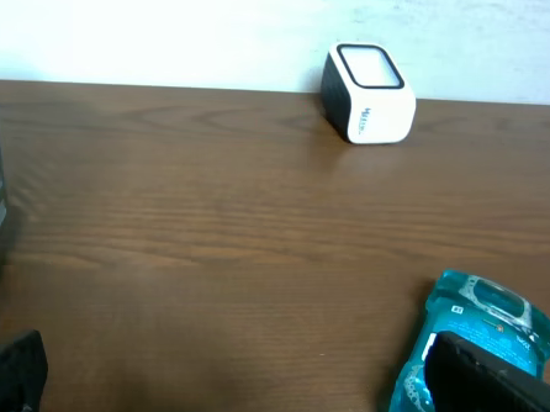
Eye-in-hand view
<question>How much further along its pointing direction must the tool tip go to reach the level of the teal pack at (475, 309)?
1: 5.7 cm 2: 12.9 cm 3: 19.3 cm 4: 8.6 cm</question>
<answer>2</answer>
<question>Which direction, left or right, aligns the end effector with the teal pack at (475, 309)?
1: right 2: left</question>
<answer>1</answer>
